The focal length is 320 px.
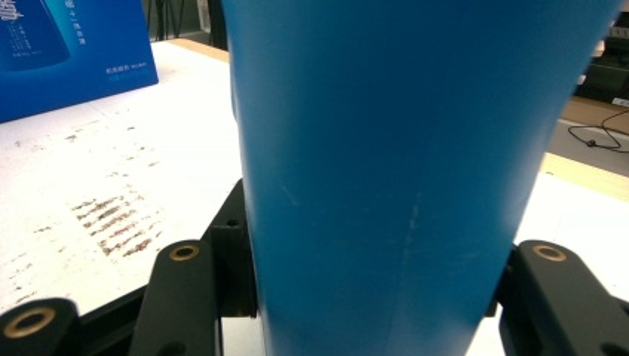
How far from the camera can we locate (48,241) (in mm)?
196

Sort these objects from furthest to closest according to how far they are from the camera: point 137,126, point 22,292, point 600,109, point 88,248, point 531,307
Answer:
point 600,109, point 137,126, point 88,248, point 22,292, point 531,307

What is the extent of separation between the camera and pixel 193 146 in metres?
0.294

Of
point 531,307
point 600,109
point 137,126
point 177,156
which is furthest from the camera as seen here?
point 600,109

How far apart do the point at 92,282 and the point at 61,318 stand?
143mm

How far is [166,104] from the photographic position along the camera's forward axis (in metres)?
0.369

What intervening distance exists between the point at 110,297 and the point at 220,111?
0.771 ft

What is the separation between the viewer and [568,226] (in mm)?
220

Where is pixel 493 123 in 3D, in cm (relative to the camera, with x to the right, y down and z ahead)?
(2.3, -0.7, 4.2)

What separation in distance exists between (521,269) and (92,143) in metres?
0.338

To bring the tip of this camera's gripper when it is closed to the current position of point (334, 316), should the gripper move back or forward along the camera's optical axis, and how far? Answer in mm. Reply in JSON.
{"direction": "back", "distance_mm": 50}

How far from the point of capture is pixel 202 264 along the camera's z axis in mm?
69

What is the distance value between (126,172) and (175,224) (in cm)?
8.4

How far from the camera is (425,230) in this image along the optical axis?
0.166 feet

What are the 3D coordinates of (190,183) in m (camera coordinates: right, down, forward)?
(-0.095, 0.004, 0.247)

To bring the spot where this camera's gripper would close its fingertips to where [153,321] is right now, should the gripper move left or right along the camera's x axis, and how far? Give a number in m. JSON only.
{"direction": "left", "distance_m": 0.036}

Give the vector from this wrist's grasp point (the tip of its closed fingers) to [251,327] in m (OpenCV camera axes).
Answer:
(-0.039, 0.066, 0.043)

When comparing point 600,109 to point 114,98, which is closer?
point 114,98

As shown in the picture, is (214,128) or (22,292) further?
(214,128)

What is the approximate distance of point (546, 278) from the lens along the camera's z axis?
63mm

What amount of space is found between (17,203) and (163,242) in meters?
0.120

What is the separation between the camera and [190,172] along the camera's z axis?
0.852 ft

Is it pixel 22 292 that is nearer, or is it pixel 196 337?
pixel 196 337

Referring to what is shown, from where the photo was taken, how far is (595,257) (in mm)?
197

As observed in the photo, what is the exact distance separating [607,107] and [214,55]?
2256 millimetres

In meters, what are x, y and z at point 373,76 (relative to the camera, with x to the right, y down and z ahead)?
(0.007, -0.012, 0.039)

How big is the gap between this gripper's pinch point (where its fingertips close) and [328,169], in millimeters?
66
